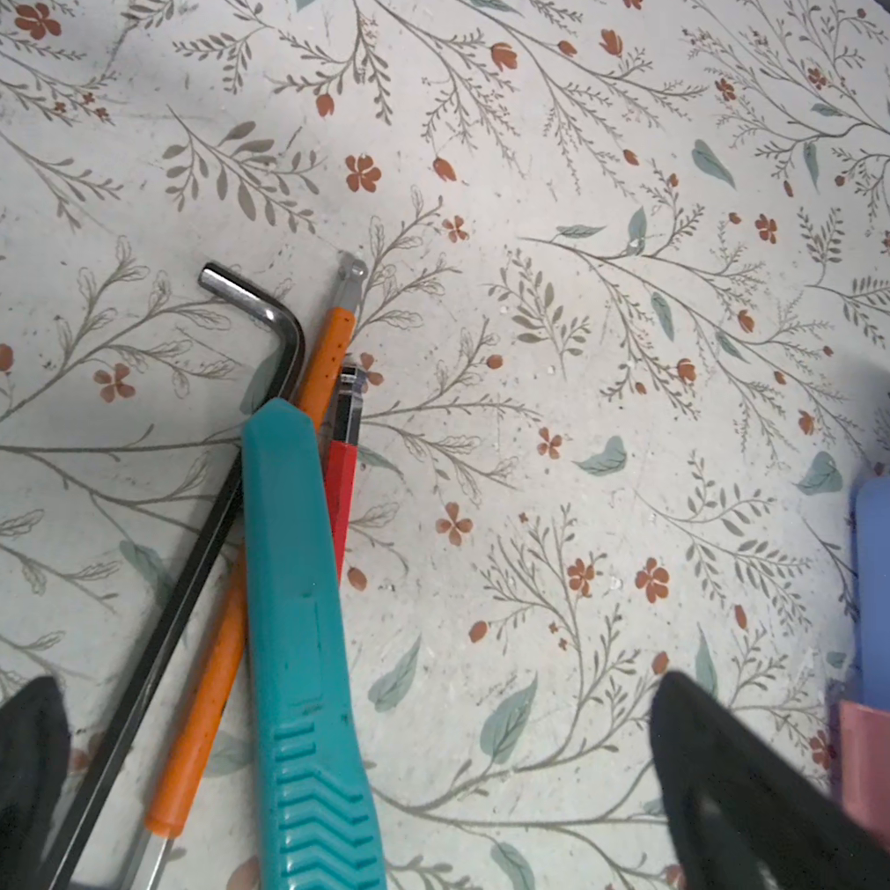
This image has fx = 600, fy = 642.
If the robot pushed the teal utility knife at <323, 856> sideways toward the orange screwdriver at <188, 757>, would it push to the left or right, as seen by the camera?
Left
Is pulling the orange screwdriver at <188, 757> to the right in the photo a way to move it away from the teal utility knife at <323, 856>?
No
